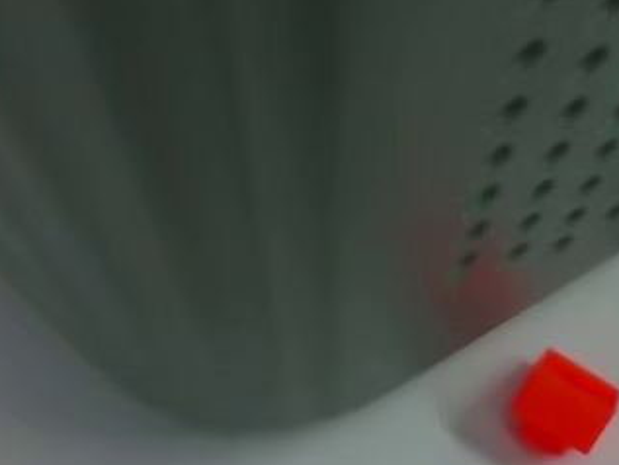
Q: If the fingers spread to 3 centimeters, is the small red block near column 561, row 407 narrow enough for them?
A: Yes
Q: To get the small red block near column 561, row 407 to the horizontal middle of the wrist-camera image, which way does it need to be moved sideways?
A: left
